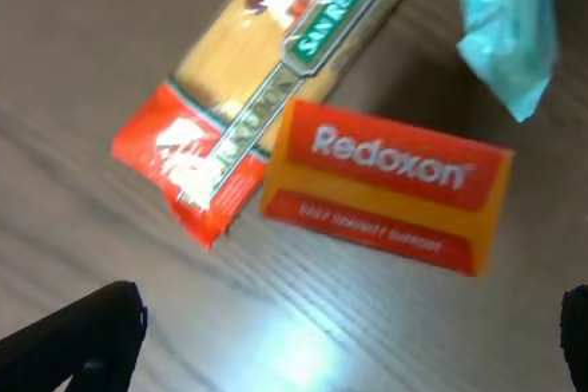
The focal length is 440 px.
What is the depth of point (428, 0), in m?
0.275
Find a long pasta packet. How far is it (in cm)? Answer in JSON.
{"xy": [283, 62], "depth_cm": 24.9}
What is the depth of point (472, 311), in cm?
25.5
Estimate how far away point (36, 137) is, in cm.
30.2
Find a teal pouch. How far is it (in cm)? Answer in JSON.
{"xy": [508, 7], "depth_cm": 21.1}
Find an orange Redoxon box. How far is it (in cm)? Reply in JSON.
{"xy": [389, 186], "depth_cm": 12.4}
